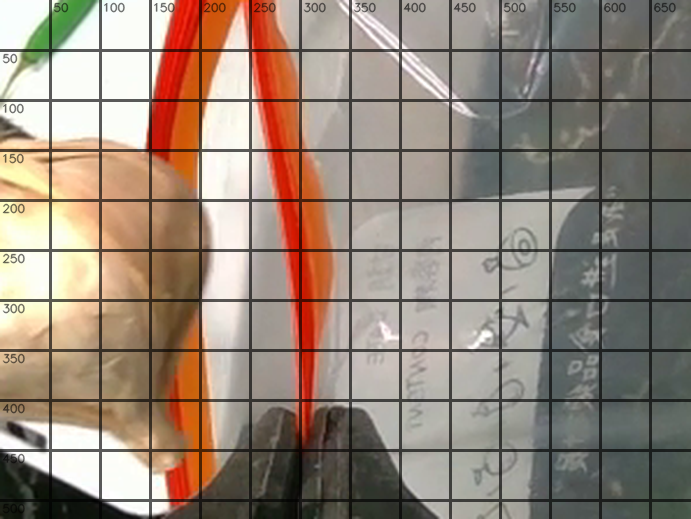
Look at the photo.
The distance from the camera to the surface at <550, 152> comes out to 395 mm.
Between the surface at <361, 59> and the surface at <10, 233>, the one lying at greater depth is the surface at <361, 59>.
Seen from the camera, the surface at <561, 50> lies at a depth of 394 mm.
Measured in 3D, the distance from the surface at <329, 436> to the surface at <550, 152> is 286 mm.
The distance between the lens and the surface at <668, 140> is 363 mm.
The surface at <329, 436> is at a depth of 129 mm.
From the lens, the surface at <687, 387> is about 353 mm away.
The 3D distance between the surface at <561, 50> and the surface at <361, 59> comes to 80 mm.
